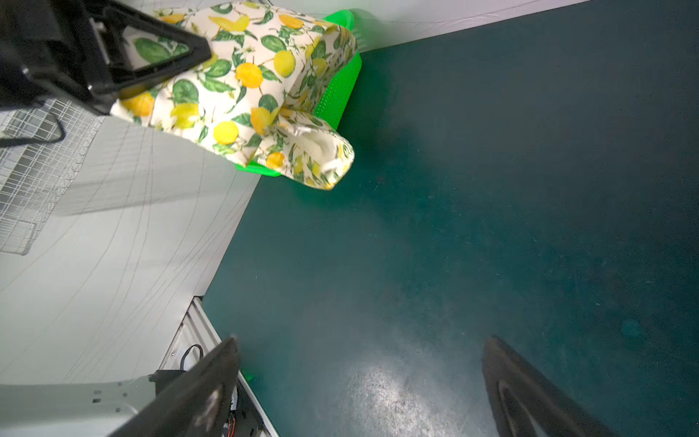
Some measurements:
Tell me the distance from the viewpoint to the point at (x=74, y=393). A rough figure will do.
294 millimetres
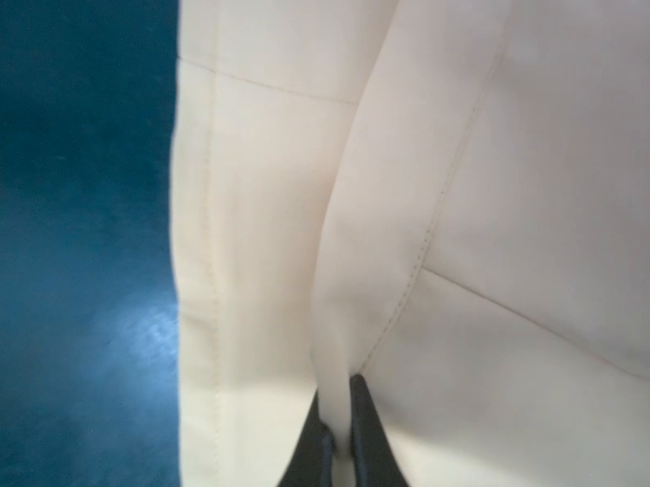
Tell me the distance from the viewpoint to the point at (x=211, y=65). A rough figure will do.
97 millimetres
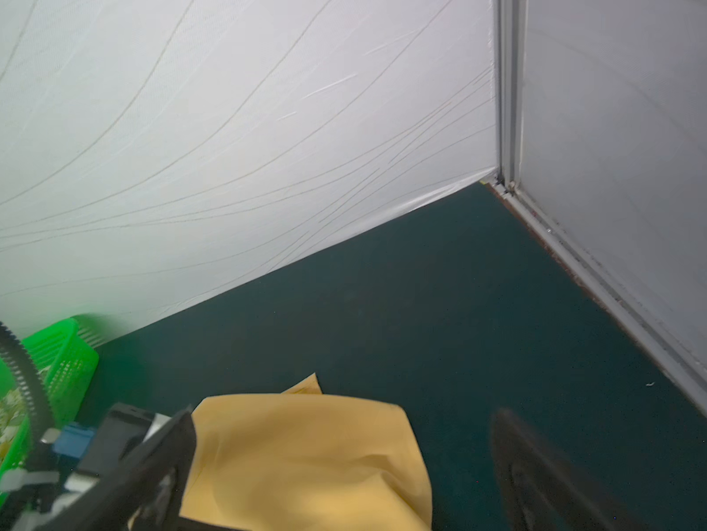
Tell me the distance from the viewpoint to the point at (x=568, y=424). A rough figure will do.
331 millimetres
